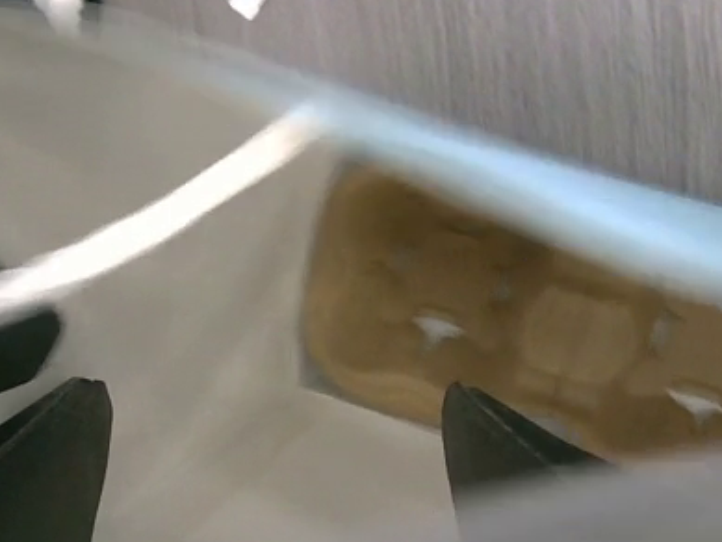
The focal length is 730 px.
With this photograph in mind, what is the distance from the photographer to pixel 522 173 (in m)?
0.34

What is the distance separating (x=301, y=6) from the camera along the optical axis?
0.39 meters

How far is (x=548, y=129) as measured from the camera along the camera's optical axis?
341 millimetres

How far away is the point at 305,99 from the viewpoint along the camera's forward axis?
40.0 centimetres

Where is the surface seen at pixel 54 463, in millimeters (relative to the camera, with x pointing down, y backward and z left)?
(30, -107, 47)

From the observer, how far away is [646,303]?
0.31 meters

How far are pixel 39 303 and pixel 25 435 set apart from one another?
0.93 inches

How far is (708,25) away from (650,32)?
0.02 m

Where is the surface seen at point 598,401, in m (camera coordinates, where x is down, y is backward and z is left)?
(0.055, -0.314, -0.099)

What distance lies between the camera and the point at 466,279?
1.114 ft

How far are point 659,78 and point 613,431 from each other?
0.483 ft

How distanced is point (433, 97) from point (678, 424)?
0.603 ft

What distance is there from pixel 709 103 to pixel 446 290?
0.429 feet

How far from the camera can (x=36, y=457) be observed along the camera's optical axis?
10.0cm

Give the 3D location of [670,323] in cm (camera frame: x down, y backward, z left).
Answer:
(2.2, -30.3, -12.3)

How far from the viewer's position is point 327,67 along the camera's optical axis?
39.0 cm

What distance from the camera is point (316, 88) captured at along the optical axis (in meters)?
0.40

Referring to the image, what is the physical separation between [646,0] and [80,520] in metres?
0.29
